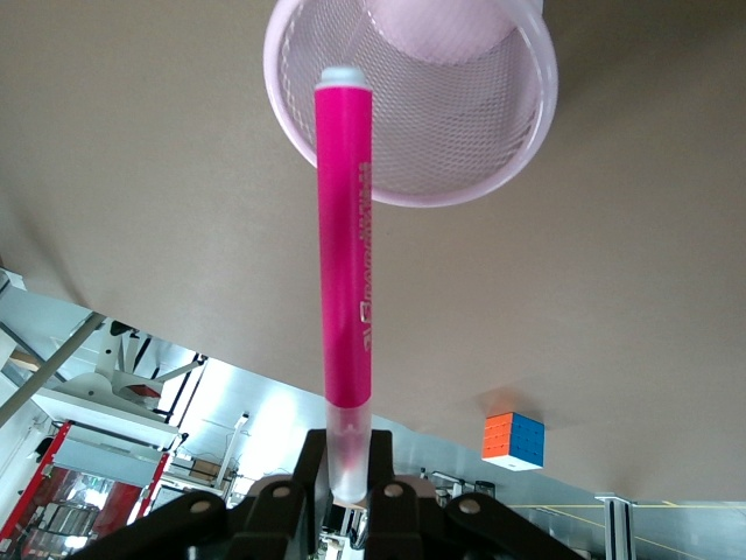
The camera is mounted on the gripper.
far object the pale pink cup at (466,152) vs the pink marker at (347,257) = pale pink cup
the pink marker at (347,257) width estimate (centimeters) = 1.2
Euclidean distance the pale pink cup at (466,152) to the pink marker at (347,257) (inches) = 3.5
